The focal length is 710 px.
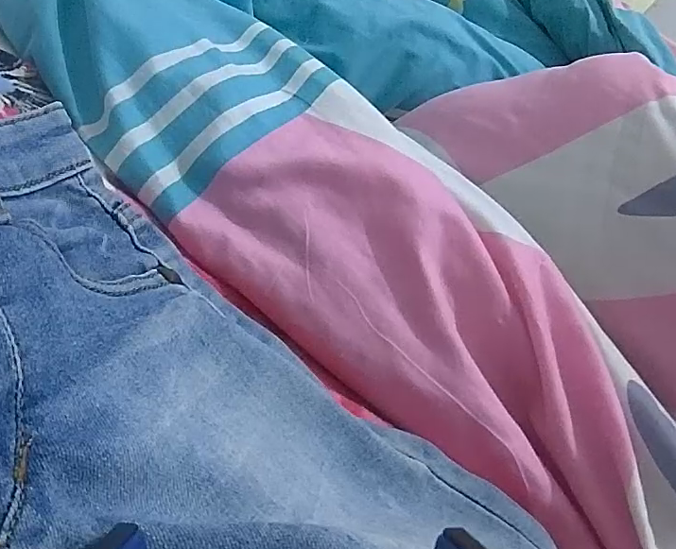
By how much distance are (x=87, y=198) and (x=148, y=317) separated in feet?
0.257

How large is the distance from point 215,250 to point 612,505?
0.819ft

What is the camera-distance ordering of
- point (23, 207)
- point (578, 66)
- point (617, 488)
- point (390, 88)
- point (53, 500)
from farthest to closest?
1. point (390, 88)
2. point (578, 66)
3. point (617, 488)
4. point (23, 207)
5. point (53, 500)

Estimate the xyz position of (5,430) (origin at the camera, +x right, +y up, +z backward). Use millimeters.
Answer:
(-73, -33, -139)

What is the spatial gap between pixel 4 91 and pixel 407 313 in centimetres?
23.8

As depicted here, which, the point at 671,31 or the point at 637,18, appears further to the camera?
the point at 671,31

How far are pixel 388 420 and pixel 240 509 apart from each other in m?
0.183

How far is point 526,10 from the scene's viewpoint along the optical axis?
2.362 feet

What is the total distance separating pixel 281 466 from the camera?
21.8cm

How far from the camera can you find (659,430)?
355 millimetres

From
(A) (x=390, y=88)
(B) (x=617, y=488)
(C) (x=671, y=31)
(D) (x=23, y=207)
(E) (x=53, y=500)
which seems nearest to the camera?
(E) (x=53, y=500)

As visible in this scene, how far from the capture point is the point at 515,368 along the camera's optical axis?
36.4 centimetres

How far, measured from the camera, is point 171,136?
362 millimetres

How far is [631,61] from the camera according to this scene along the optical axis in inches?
18.37

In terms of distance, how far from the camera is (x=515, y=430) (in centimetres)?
35.6

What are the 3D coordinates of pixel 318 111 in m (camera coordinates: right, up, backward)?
(-0.010, 0.092, -0.391)

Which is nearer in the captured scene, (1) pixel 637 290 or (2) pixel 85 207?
(2) pixel 85 207

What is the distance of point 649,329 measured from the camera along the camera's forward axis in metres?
0.390

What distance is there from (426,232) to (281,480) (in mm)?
185

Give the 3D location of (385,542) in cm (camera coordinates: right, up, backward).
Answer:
(1.6, -8.7, -21.8)

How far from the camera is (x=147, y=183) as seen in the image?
0.351 meters

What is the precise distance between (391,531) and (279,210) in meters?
0.181

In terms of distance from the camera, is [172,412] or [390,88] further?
[390,88]
